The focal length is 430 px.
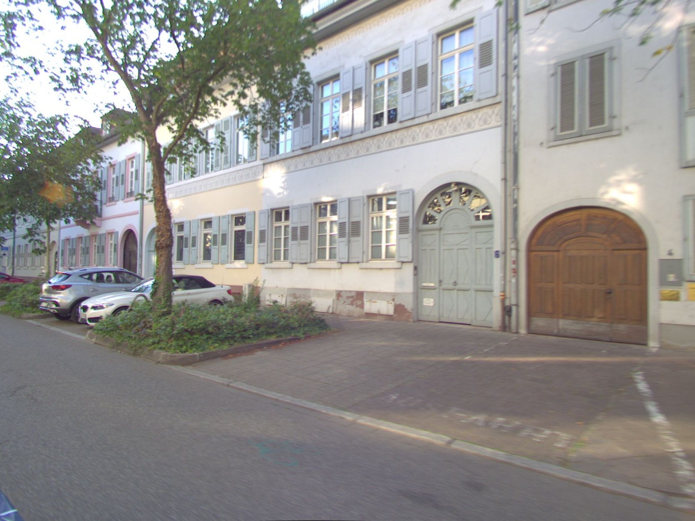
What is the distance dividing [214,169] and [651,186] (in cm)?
1513

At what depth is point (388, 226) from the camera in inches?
506

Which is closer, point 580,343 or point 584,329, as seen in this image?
point 580,343

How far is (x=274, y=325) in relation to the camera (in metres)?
9.59

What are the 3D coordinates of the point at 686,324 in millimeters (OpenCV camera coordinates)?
(6180, 1130, 8405)

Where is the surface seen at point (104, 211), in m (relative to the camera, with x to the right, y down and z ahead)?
(-15.04, -2.96, 25.84)

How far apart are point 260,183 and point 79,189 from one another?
709cm

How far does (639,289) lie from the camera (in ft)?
29.5

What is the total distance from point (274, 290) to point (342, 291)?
3231 mm

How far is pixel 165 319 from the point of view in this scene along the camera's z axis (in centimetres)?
917

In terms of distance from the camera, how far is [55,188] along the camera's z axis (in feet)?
47.6

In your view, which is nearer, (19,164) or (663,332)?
(663,332)

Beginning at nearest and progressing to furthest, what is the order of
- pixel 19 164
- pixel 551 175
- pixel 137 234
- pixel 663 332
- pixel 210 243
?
pixel 663 332 → pixel 551 175 → pixel 19 164 → pixel 210 243 → pixel 137 234

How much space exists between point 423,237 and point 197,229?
36.8 feet

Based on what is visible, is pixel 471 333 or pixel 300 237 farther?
pixel 300 237

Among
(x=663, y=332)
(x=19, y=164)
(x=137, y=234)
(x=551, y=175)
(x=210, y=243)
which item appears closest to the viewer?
(x=663, y=332)

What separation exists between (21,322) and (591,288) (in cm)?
1552

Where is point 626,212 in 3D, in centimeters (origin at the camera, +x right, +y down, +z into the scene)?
(559, -93, 916)

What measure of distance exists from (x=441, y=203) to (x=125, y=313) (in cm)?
829

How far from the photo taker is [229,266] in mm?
17300

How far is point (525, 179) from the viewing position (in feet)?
33.6

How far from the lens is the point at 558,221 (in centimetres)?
990

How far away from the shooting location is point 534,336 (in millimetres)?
9515
